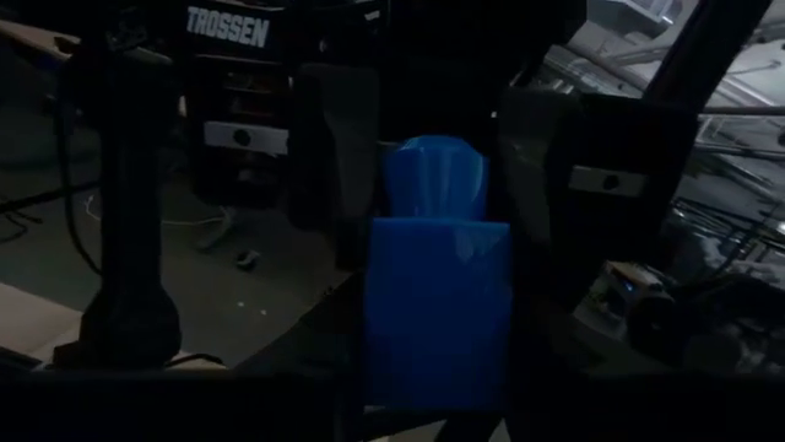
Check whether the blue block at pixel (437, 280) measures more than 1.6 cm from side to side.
Yes
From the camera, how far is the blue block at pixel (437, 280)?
Roughly 0.079 m
